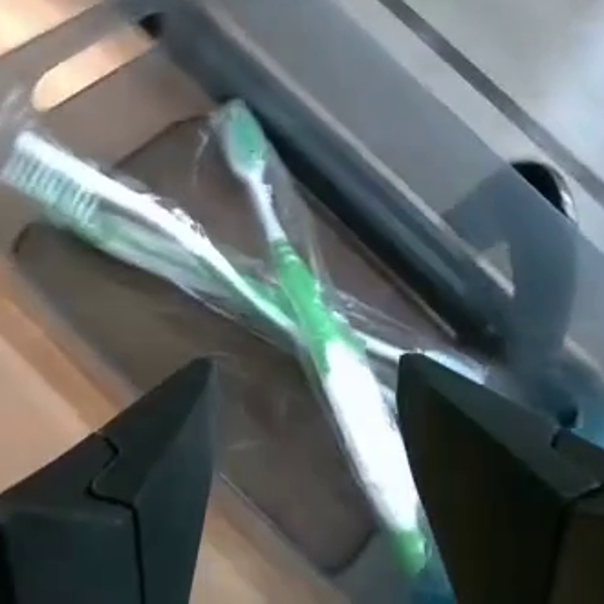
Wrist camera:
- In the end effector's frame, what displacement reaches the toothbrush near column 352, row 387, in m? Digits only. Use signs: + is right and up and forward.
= 0.017, -0.039, 0.058
